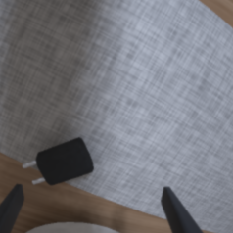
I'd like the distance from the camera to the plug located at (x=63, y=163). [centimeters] 17.1 centimeters.
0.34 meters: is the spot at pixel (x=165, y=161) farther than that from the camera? No.
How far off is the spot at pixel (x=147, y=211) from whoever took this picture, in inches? 9.0 inches.
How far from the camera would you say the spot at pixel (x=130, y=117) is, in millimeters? 190 millimeters.
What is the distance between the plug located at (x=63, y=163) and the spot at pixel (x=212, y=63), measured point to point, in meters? 0.156 meters.
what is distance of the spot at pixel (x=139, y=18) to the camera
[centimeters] 16.4 centimeters.
